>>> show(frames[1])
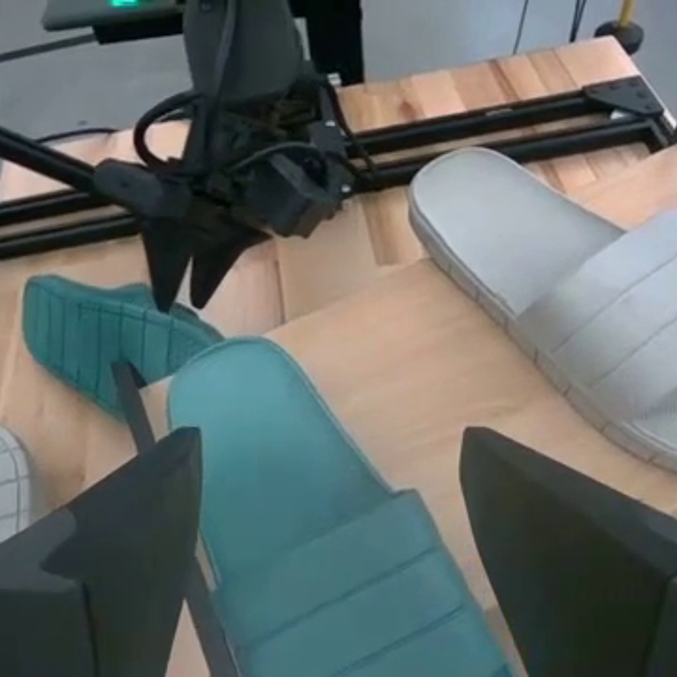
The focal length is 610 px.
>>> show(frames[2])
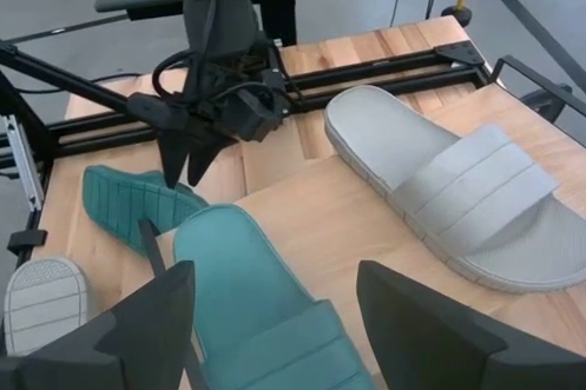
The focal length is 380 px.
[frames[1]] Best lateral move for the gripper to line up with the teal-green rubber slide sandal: left.
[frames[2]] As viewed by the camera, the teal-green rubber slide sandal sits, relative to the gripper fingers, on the left.
